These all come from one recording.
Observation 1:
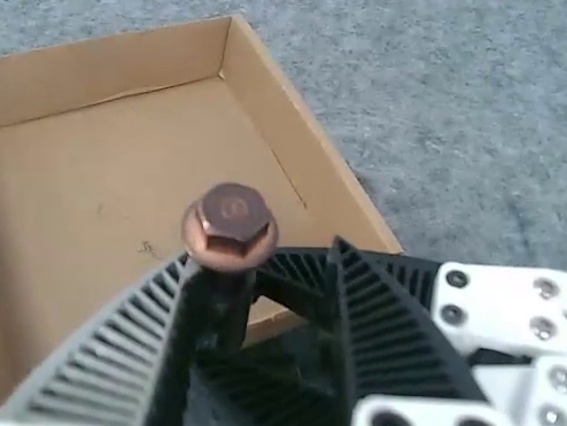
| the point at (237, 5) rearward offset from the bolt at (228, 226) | 20.0 centimeters |
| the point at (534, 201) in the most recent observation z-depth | 25.5 centimeters |
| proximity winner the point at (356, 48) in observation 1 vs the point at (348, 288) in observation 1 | the point at (348, 288) in observation 1 |
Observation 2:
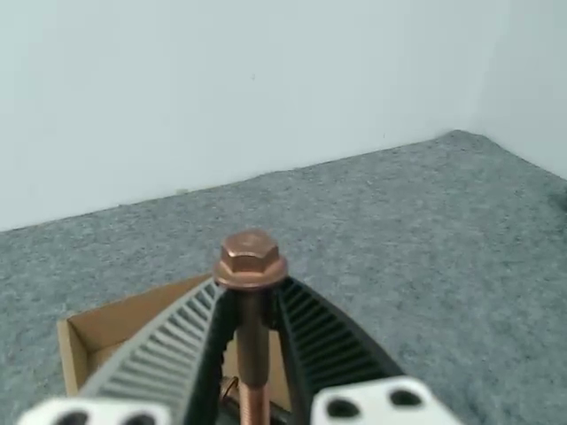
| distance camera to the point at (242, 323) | 11.4 centimeters |
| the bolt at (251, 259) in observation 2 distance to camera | 10.2 centimeters |
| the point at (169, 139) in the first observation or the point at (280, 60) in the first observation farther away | the point at (280, 60) in the first observation |
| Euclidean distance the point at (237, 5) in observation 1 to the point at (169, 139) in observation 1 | 11.0 centimeters |
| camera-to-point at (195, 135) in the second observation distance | 42.4 centimeters |
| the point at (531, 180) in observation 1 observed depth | 26.1 centimeters |
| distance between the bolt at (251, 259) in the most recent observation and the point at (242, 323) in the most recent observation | 2.3 centimeters |
